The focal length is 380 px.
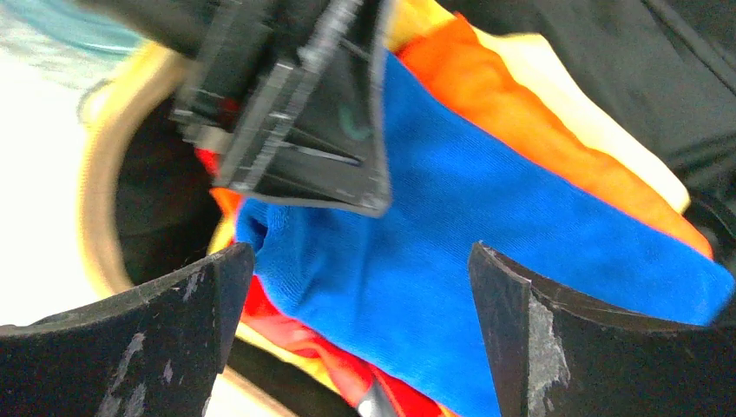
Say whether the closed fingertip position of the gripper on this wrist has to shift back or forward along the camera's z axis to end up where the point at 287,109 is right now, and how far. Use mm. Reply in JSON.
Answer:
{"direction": "back", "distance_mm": 28}

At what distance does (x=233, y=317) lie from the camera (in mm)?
130

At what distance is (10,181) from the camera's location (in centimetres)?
25.8

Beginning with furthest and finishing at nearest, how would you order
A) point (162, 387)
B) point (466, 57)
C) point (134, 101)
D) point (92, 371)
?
point (466, 57), point (134, 101), point (162, 387), point (92, 371)

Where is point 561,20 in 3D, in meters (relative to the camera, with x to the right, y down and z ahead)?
(0.143, -0.142, 0.285)

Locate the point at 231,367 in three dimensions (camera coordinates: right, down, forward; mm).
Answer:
(-74, 83, 192)

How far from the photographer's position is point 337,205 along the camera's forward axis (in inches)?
6.52

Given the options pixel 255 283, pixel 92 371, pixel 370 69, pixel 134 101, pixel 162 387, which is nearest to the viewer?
pixel 92 371

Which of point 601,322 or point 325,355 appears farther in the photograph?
point 325,355

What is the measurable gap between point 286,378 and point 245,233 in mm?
84

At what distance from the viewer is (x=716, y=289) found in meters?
0.233

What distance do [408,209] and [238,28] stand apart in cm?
13.1

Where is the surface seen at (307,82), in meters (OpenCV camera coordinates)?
(-0.021, -0.039, 0.119)

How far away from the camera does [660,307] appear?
230mm

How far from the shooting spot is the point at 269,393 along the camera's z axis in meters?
0.193

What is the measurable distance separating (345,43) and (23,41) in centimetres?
27.8

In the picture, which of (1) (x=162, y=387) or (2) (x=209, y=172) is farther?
(2) (x=209, y=172)

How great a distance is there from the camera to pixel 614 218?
0.749 ft

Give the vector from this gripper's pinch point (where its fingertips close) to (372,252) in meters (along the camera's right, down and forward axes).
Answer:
(0.004, 0.007, 0.063)

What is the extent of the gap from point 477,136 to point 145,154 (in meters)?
0.181

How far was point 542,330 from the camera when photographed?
85 millimetres

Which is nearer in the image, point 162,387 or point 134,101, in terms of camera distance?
point 162,387

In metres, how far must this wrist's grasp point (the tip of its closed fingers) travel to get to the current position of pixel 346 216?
0.063

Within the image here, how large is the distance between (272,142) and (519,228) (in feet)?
0.515

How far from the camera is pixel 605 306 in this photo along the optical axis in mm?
84

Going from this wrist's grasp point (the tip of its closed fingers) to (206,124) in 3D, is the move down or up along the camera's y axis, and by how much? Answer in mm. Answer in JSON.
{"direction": "up", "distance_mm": 46}

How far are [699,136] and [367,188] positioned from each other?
0.293m
